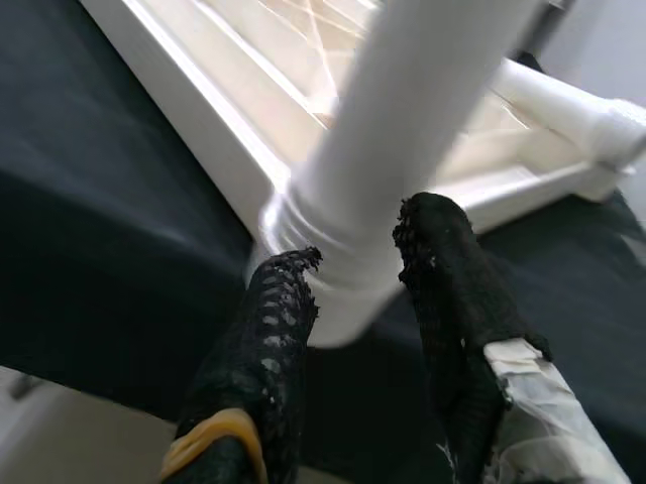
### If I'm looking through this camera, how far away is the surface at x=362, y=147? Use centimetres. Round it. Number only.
11

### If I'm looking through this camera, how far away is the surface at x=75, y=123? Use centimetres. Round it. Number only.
20

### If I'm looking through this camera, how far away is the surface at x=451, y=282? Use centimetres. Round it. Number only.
7

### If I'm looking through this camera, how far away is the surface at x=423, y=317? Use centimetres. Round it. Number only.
8

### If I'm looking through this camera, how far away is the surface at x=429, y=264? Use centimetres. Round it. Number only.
8

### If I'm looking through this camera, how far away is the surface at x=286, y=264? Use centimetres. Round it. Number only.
9

